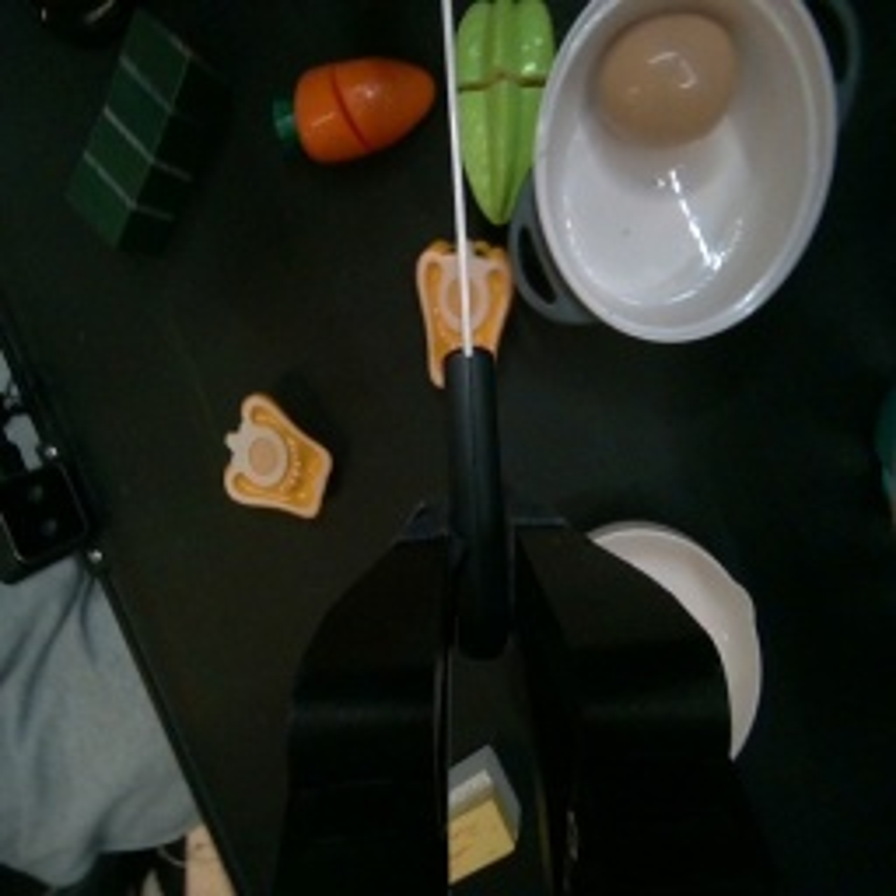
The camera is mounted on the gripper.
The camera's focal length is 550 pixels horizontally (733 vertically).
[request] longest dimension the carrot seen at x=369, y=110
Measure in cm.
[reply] Around 7.0cm
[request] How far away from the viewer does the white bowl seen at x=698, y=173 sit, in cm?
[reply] Around 27.1cm
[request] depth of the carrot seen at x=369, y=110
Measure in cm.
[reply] Around 27.1cm
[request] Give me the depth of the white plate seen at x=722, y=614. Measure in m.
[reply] Around 0.267m
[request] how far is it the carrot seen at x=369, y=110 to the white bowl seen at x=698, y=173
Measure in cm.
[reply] Around 16.5cm
